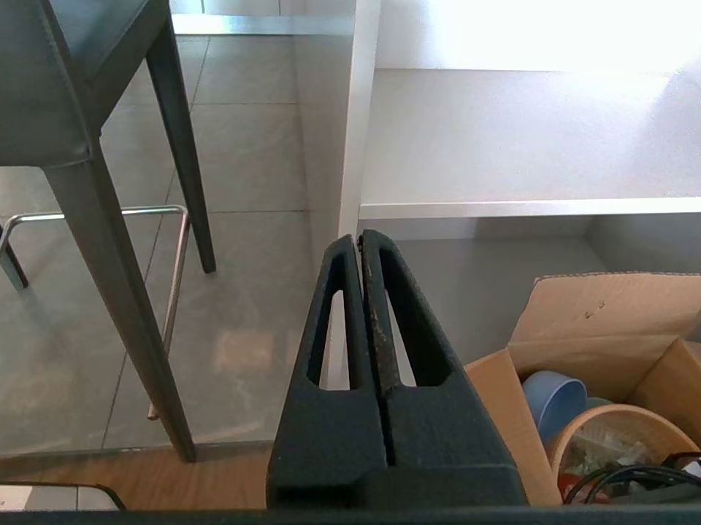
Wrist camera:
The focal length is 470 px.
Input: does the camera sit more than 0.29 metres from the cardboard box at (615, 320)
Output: Yep.
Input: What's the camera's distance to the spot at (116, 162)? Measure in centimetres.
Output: Approximately 128 centimetres.
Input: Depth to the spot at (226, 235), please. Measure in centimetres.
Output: Depth: 108 centimetres.
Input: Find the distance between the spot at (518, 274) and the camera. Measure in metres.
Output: Approximately 0.87 metres.
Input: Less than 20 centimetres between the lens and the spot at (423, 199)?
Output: Nope.
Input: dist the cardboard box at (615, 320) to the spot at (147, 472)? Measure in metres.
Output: Just about 0.69 metres.
